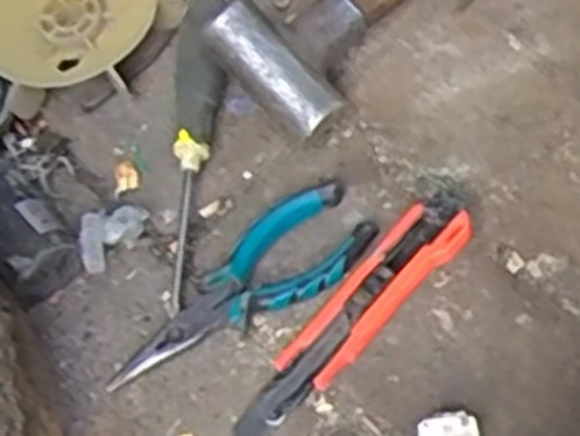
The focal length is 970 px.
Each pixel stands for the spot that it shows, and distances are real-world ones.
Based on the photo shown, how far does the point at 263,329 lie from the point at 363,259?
2.65 inches

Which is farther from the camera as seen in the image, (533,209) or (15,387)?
(533,209)

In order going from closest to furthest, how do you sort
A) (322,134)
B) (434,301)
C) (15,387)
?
(15,387) < (434,301) < (322,134)

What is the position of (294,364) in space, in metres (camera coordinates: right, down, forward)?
(0.003, 0.077, 0.518)

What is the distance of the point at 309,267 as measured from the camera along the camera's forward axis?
54.9 centimetres

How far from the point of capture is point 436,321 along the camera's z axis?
0.531 m

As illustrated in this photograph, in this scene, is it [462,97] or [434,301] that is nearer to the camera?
[434,301]

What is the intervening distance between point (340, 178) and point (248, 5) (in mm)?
115

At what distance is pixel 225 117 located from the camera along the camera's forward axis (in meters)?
0.614

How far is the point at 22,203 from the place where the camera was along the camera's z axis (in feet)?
1.797

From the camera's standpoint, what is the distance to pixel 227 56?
0.571m

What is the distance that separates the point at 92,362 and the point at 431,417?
189 mm

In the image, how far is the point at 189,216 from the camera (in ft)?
1.890

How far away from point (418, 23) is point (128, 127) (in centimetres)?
19.7

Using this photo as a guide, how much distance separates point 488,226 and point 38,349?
0.860 ft

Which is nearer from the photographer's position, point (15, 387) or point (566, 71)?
point (15, 387)

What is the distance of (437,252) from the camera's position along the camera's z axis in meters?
0.530

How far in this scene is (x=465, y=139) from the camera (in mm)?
576

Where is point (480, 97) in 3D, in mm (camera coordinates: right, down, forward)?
(117, -74, 591)

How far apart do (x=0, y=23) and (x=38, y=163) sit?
0.307 feet

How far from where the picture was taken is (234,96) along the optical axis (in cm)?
61.1

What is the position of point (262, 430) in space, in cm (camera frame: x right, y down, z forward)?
(-1.4, 10.8, 50.3)

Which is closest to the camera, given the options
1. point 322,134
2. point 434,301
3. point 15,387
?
point 15,387
